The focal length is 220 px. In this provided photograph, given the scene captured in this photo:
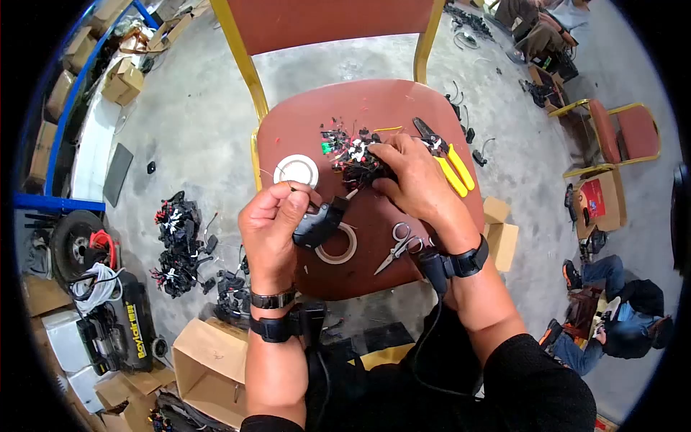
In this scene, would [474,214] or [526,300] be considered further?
[526,300]

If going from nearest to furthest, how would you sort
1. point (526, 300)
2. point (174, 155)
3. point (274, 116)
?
1. point (274, 116)
2. point (174, 155)
3. point (526, 300)

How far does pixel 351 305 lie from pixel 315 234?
0.646 meters

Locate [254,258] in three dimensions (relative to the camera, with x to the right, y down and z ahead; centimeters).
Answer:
(-10.4, 4.1, 21.8)

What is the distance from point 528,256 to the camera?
86.4 cm

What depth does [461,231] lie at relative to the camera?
0.267 meters

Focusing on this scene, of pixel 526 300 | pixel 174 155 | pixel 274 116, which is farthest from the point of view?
pixel 526 300

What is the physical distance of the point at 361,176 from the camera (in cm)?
34.6

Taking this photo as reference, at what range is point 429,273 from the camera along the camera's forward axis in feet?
0.989

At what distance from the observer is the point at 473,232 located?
0.270 meters

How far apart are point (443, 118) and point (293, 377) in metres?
0.503

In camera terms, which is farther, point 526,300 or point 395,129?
point 526,300

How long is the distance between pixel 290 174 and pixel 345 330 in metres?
0.687

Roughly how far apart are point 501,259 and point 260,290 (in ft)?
2.861

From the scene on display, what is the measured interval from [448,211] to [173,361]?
3.003ft

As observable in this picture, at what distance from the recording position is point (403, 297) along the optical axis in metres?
0.810

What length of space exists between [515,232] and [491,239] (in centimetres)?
12.1

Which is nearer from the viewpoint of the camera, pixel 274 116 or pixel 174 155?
pixel 274 116

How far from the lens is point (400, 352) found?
0.563 metres

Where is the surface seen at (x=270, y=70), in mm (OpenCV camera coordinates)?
(-364, -675, 788)

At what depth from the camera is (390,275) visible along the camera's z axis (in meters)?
0.342

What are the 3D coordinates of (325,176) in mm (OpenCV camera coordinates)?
(-41, -68, 348)

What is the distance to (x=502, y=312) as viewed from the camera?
25.3 cm
